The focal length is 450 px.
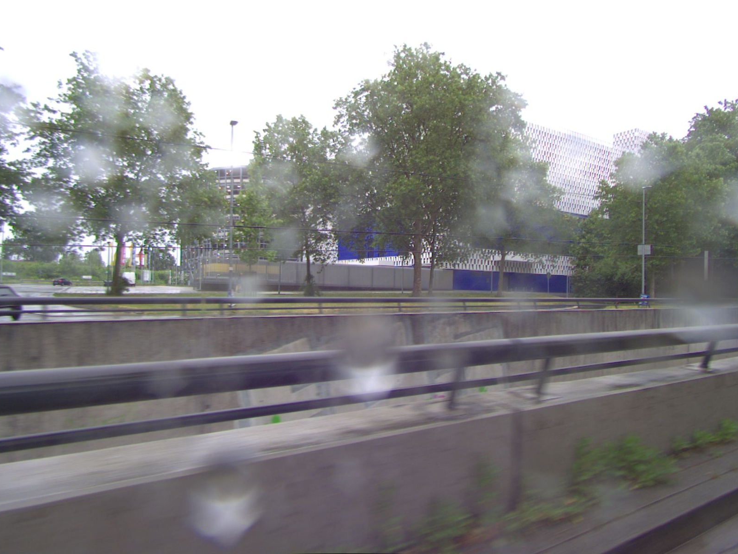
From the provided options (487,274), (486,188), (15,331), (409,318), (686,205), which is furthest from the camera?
(487,274)

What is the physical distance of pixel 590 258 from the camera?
64.8 meters

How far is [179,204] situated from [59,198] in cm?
882

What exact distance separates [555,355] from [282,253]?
31106 mm

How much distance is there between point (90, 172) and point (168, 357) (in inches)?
918

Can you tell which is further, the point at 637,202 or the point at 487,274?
the point at 487,274

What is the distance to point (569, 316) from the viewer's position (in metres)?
16.1

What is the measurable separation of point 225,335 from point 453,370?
670 centimetres

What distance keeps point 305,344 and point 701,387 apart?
782 cm

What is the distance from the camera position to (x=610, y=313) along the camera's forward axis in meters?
17.5

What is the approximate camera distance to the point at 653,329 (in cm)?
1923

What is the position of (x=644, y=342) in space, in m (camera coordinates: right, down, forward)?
(11.17, 2.57, 18.88)

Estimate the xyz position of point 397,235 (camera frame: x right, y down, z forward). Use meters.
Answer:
(2.49, -3.53, 40.72)

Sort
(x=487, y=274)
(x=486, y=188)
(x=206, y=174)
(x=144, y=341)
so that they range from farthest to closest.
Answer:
1. (x=487, y=274)
2. (x=486, y=188)
3. (x=206, y=174)
4. (x=144, y=341)

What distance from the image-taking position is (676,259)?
47280mm

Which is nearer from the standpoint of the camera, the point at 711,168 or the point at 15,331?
the point at 15,331

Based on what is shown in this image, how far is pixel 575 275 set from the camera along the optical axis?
63.5 metres

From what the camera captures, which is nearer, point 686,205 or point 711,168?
point 686,205

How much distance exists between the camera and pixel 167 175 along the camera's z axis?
2954 centimetres

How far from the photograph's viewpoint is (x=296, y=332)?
1043 centimetres

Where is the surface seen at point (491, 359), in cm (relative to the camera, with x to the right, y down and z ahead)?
(373, 243, 1400)

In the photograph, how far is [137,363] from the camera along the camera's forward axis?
28.1 ft

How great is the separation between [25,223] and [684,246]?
5300 cm
